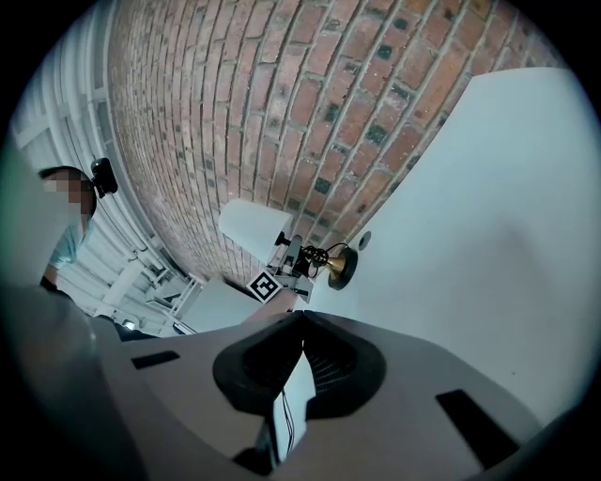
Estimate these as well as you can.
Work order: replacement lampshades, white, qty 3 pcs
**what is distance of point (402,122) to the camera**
approx. 0.208 metres

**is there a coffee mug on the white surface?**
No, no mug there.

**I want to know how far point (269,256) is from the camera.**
approx. 0.347 metres

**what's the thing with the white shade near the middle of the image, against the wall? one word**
Lamp

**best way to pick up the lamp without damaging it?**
Hold it by the base or stem, not the shade.

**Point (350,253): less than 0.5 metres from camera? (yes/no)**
yes

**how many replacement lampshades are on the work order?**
The work order lists 3 pcs.

